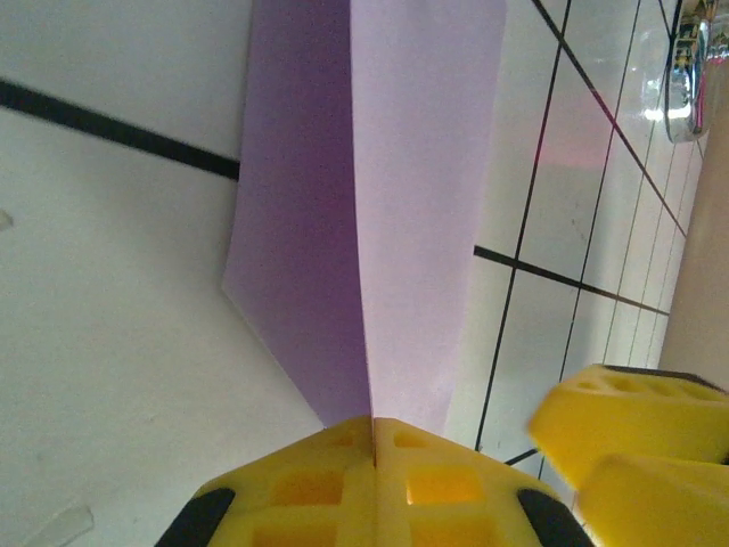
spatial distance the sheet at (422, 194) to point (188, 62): 0.078 m.
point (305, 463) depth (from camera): 0.072 m.
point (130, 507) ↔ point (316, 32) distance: 0.107 m.
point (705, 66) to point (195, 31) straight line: 0.418 m.
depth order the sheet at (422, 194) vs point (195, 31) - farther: The sheet at (422, 194).
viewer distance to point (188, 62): 0.082 m.
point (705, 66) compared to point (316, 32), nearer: Point (316, 32).
